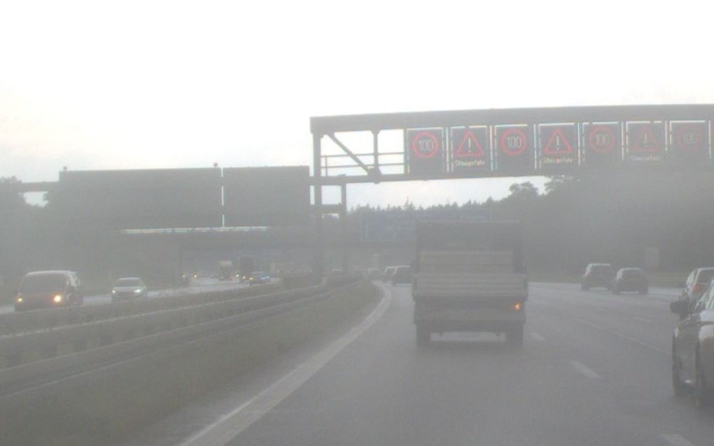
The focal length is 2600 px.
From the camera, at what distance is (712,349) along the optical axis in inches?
965

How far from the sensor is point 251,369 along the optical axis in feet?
114

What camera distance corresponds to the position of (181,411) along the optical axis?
25.5m

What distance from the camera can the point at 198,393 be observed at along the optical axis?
27651 mm

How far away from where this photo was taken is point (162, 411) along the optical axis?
24.5 metres

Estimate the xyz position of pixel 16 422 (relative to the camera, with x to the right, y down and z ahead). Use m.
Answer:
(-2.89, 1.69, 22.31)

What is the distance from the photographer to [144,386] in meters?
28.4

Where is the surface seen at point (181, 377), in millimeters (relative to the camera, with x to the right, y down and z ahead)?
(-1960, 1724, 29297)

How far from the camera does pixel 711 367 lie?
24.5m

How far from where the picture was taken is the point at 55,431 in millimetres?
19445

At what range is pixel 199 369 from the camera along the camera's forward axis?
104 ft

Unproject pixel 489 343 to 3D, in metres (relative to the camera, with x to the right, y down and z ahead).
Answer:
(2.31, 2.09, 45.34)
